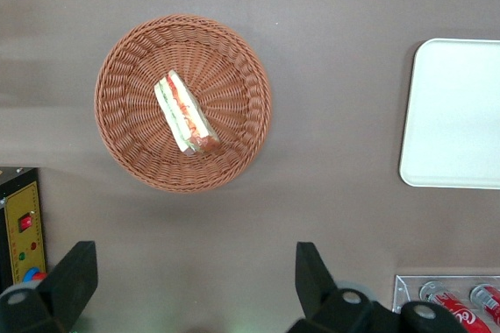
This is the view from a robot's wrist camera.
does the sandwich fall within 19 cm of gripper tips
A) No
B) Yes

A

